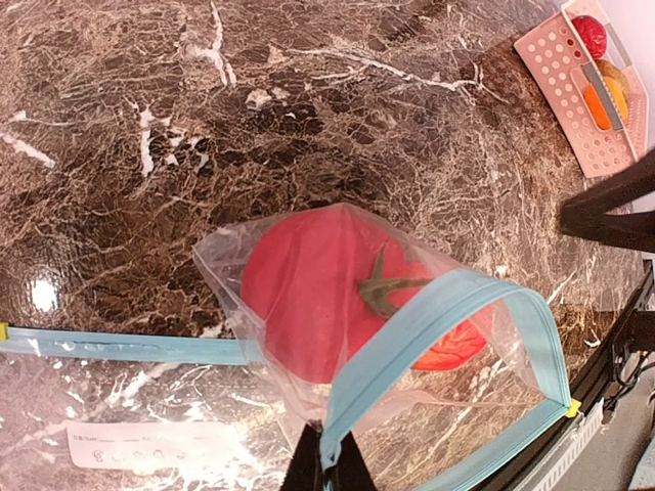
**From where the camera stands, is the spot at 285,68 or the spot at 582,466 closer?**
the spot at 285,68

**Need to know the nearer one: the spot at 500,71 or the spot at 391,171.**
the spot at 391,171

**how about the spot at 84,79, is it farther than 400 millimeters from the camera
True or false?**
false

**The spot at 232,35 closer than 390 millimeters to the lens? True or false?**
true

